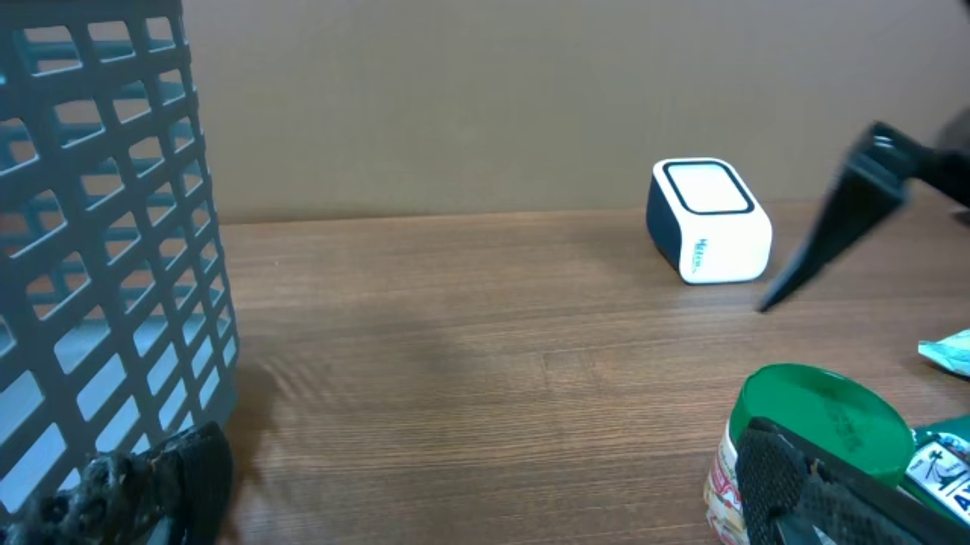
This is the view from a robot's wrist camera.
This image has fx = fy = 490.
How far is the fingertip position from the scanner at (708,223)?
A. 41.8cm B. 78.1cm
A
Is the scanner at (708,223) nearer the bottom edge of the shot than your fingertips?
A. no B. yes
A
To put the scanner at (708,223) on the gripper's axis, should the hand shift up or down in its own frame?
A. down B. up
A
